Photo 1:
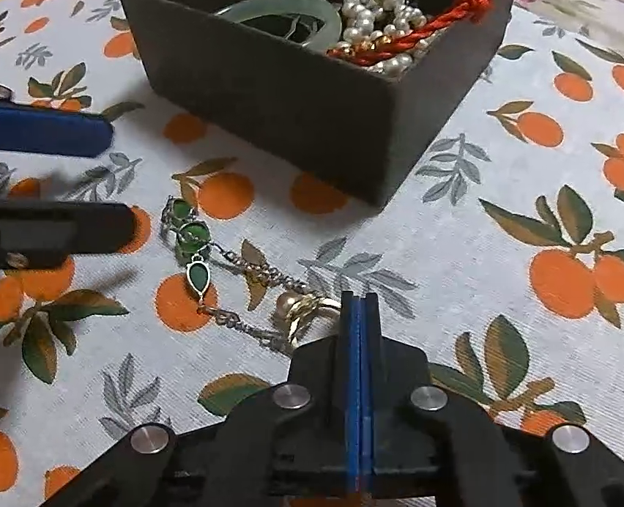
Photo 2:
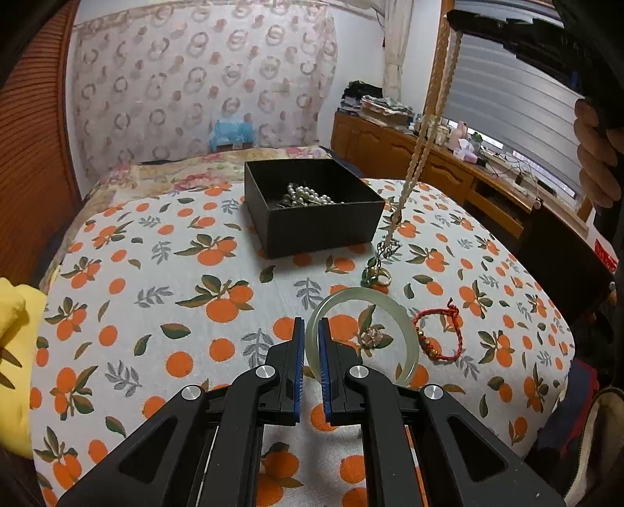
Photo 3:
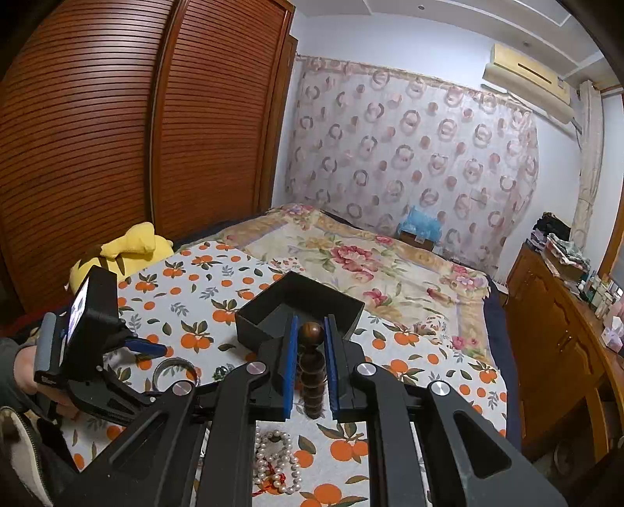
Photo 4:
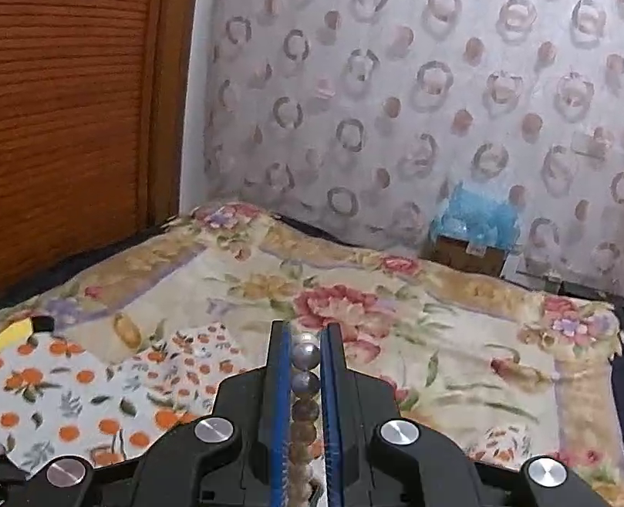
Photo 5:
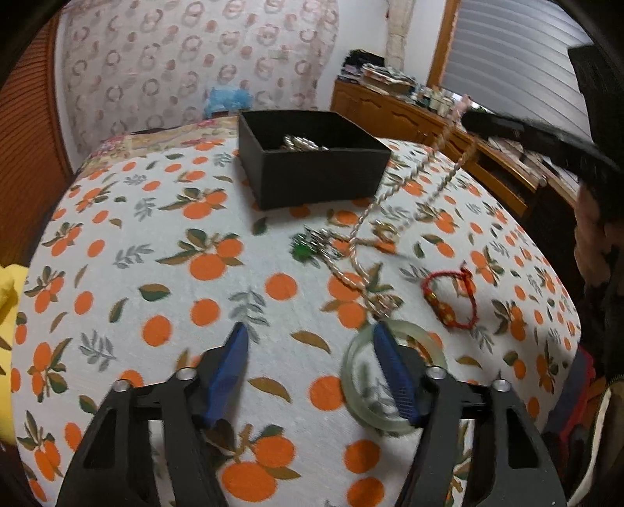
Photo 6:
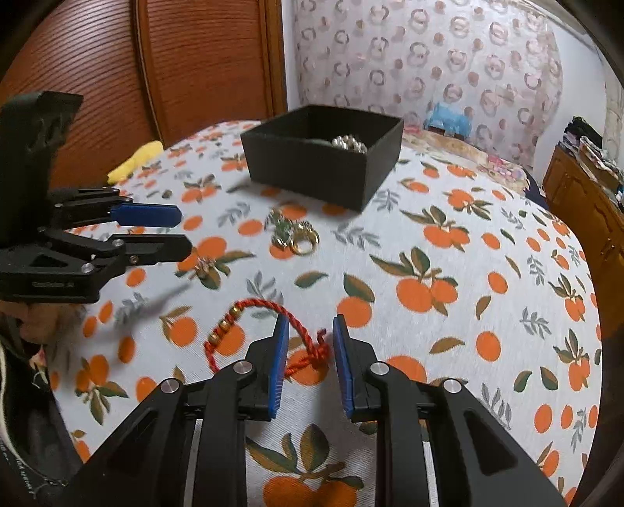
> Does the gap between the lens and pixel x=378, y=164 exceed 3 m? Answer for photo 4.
Nope.
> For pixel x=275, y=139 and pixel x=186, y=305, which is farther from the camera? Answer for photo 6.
pixel x=275, y=139
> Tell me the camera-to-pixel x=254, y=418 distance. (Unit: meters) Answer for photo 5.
Approximately 0.103 m.
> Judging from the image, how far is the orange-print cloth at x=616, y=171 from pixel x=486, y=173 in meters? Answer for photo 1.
Roughly 0.063 m in a straight line.
